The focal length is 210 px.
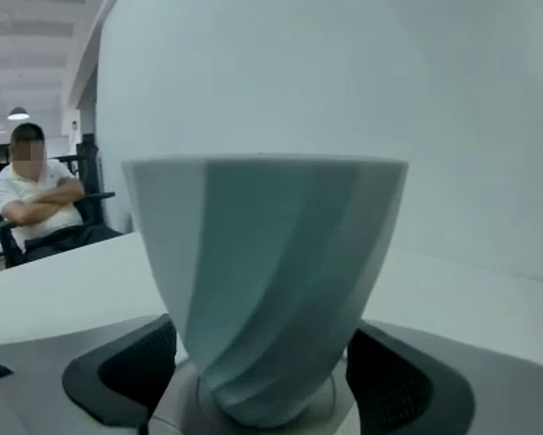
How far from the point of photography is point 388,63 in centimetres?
26.0

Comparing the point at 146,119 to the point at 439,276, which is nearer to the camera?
the point at 439,276

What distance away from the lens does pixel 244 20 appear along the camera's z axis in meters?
0.374

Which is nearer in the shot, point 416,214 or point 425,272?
point 425,272

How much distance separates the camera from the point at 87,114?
338.8 centimetres

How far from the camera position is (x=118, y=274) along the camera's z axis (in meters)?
0.241

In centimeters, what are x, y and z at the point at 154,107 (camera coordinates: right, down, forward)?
(-45.2, -42.9, 68.2)

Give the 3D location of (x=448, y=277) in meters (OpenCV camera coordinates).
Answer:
(0.253, 0.087, 0.247)

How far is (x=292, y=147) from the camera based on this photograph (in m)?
0.399

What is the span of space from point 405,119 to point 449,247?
8.26 inches

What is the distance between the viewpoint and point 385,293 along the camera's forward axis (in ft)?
0.737

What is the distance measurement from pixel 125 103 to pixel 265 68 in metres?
0.931

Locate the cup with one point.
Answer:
[265,270]

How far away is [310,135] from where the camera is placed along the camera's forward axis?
1.217ft

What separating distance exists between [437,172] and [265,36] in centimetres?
42.2

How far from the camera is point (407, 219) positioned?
31.0 centimetres

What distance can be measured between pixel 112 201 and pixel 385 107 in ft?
5.730

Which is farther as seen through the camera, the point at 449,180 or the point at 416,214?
the point at 416,214
